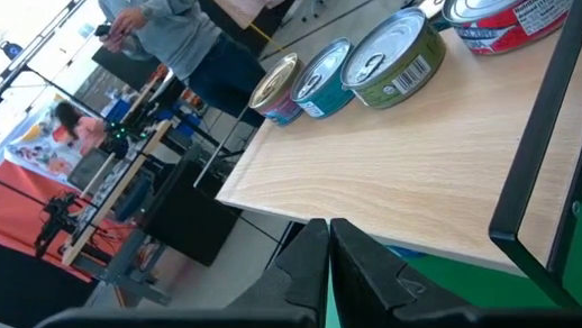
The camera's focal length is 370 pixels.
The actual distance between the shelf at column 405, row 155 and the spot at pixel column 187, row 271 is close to three hundred two centimetres.
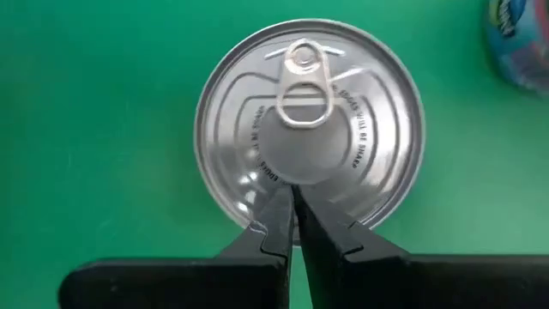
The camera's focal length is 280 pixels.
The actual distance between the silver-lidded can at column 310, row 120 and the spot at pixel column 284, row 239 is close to seven centimetres.
